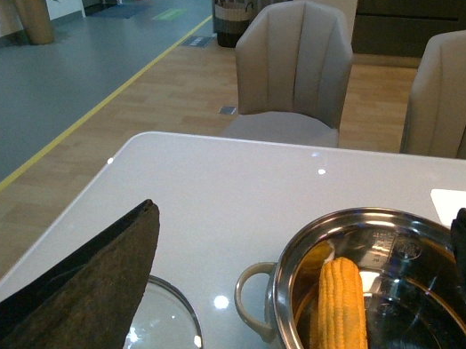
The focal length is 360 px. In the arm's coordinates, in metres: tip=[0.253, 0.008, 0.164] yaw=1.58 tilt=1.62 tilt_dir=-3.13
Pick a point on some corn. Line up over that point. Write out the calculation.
Corn: pixel (341, 308)
Going straight down, the gripper lands: below the image
Error right in the image: about 0.065 m
Error up in the image: about 0.147 m
Image right, in the arm's axes = (cos(yaw), sin(yaw)) = (cos(1.58), sin(1.58)) = (-0.009, 1.000)
Image up, in the arm's axes = (-sin(yaw), cos(yaw)) = (-1.000, -0.009)
Move = error right * image right + error up * image up = 0.065 * (-0.009, 1.000) + 0.147 * (-1.000, -0.009) = (-0.148, 0.064) m
Goal = tip + move = (0.253, 0.008) + (-0.148, 0.064) = (0.105, 0.072) m
Distance to move = sqrt((-0.148)^2 + 0.064^2) = 0.161 m
Lined up before moving (within 0.02 m)? 0.161 >= 0.02, so no
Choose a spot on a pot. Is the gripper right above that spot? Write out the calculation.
Pot: pixel (285, 264)
Going straight down, the gripper lands: below the image
Error right in the image: about 0.011 m
Error up in the image: about 0.175 m
Image right, in the arm's axes = (cos(yaw), sin(yaw)) = (cos(1.58), sin(1.58)) = (-0.009, 1.000)
Image up, in the arm's axes = (-sin(yaw), cos(yaw)) = (-1.000, -0.009)
Move = error right * image right + error up * image up = 0.011 * (-0.009, 1.000) + 0.175 * (-1.000, -0.009) = (-0.175, 0.009) m
Goal = tip + move = (0.253, 0.008) + (-0.175, 0.009) = (0.078, 0.017) m
Distance to move = sqrt((-0.175)^2 + 0.009^2) = 0.175 m
Lined up (within 0.02 m)? 0.175 >= 0.02, so no
